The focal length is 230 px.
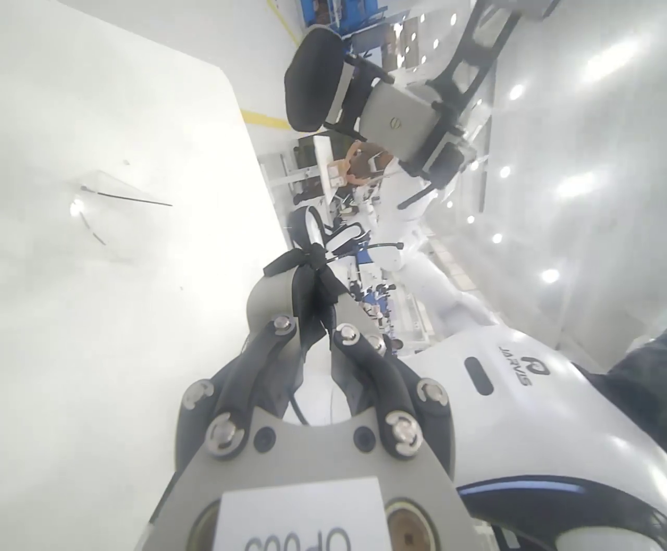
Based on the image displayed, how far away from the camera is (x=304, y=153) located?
3.349 metres

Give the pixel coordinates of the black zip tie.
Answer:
(381, 245)

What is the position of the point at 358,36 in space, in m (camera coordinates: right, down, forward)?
(0.782, -4.867, 4.771)

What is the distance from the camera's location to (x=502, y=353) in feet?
1.258

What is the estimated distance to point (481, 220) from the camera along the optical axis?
5.478m

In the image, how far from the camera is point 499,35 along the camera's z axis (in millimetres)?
167

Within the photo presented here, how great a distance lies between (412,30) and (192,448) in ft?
24.385

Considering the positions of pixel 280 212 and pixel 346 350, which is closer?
pixel 346 350

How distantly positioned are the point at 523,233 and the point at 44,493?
5978 millimetres

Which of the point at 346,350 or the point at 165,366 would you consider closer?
the point at 346,350

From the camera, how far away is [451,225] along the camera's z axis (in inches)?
242.51

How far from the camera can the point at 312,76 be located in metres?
0.154

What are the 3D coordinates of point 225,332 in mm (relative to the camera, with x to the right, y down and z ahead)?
(-208, 129, 510)

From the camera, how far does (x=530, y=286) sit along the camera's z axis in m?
4.370

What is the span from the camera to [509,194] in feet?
15.263

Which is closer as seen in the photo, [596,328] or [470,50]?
[470,50]

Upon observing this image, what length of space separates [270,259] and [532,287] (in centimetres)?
546.4

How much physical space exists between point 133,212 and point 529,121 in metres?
6.036
